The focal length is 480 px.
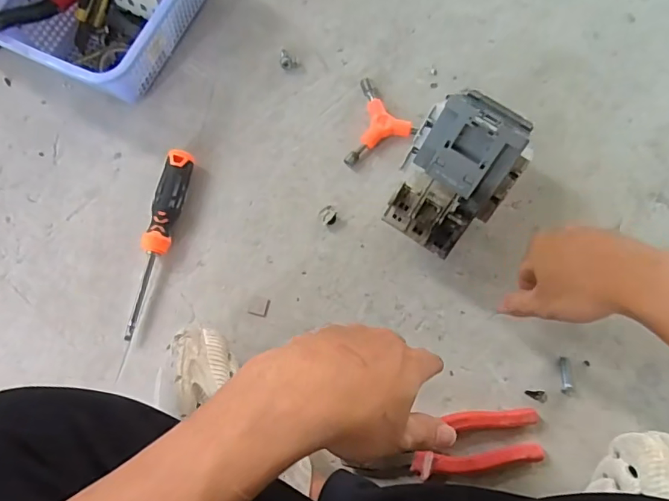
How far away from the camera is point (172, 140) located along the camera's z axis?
1.768ft

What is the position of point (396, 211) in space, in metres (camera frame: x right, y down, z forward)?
(0.057, -0.037, 0.448)

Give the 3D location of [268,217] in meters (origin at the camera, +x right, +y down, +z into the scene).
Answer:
(-0.071, -0.036, 0.518)

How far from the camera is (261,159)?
53.6 centimetres

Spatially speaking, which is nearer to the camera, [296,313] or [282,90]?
[296,313]

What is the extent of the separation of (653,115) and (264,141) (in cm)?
44.4

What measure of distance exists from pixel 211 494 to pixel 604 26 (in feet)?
2.144

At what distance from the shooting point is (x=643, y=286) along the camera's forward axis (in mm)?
326

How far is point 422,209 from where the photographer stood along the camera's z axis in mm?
438

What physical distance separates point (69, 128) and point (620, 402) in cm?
64.8

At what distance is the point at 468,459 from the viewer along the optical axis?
1.436ft

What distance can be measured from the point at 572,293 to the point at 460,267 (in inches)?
6.04

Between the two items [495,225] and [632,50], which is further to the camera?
[632,50]

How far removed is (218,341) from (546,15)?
53.7 cm

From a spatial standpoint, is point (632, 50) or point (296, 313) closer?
point (296, 313)

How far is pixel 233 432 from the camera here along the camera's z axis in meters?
0.221

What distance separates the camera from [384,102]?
22.03 inches

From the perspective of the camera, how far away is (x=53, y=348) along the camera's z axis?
19.26 inches

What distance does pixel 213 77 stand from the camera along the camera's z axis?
0.564 meters

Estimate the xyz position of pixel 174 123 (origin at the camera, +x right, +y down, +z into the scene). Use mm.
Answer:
(-180, -142, 543)

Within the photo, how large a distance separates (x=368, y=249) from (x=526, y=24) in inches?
13.52
